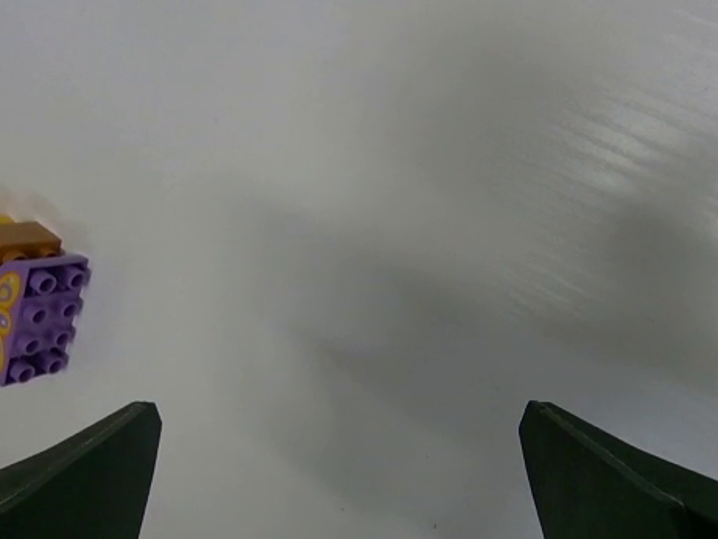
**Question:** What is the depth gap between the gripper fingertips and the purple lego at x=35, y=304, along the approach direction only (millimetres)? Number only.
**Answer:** 98

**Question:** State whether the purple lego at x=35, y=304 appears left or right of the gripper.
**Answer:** left

